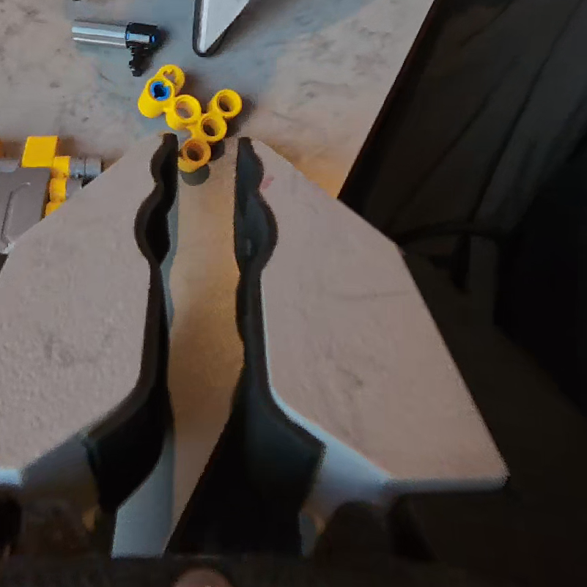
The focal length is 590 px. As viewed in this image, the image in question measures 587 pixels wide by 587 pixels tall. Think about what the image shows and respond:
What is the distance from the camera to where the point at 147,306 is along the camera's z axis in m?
0.09

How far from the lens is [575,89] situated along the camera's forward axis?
260 millimetres

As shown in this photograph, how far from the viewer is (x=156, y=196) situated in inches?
4.10

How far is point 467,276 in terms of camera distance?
0.800 feet

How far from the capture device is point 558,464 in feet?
0.24

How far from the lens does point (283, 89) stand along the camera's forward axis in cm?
15.9

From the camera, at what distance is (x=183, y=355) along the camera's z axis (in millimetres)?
142
